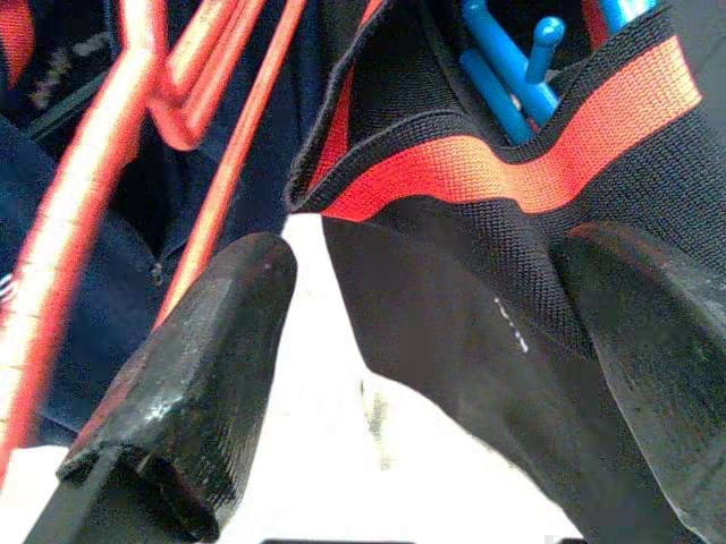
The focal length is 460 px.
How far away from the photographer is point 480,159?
9.3 centimetres

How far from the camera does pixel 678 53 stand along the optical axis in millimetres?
83

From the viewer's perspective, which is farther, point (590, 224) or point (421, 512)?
point (421, 512)

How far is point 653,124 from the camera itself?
87 mm

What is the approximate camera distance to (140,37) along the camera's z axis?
0.341 ft

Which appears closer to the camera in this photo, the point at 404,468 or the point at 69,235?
the point at 69,235

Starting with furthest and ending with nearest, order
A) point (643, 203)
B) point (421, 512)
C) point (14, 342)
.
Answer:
point (421, 512) → point (643, 203) → point (14, 342)

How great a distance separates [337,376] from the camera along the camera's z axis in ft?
2.674

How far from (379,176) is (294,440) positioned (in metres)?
0.740

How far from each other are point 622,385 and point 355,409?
0.745 m

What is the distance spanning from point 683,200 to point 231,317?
0.087 metres

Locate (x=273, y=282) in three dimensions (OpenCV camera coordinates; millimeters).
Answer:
(-15, 3, 79)

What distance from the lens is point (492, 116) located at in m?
0.134

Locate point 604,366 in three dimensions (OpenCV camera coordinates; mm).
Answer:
(50, 21, 92)

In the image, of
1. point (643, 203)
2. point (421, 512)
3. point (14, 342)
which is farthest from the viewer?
point (421, 512)

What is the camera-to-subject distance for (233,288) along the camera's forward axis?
70 millimetres

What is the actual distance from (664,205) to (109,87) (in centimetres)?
11.8

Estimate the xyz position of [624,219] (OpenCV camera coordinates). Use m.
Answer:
(0.056, -0.009, 0.096)

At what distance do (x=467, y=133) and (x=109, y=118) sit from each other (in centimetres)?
7.4

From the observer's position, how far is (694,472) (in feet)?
0.199

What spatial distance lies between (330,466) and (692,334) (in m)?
0.754

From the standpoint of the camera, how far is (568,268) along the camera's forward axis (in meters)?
0.096

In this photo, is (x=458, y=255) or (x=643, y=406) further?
(x=458, y=255)
